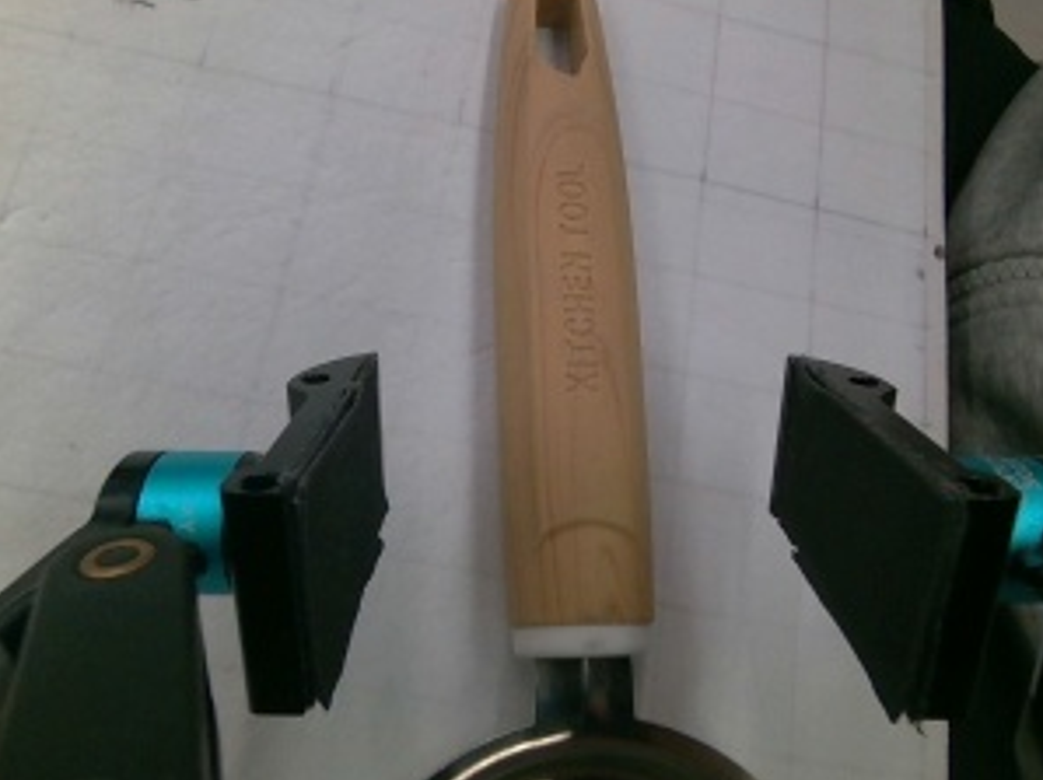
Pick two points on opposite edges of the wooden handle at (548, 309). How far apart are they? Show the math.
True span ≈ 2.1 cm
Endpoints: (499, 312), (636, 304)
Apparent span = √((636 - 499)² + (312 - 304)²) = 137 px
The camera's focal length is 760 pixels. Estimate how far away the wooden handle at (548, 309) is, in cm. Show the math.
Distance = focal length · true span / apparent span = 760 · 2.1 / 137 = 11.6 cm
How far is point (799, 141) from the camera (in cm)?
15.1
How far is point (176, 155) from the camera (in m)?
0.131
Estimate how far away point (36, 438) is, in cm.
11.5
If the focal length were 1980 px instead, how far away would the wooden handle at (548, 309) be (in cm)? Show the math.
Distance = focal length · true span / apparent span = 1980 · 2.1 / 137 = 30.4 cm
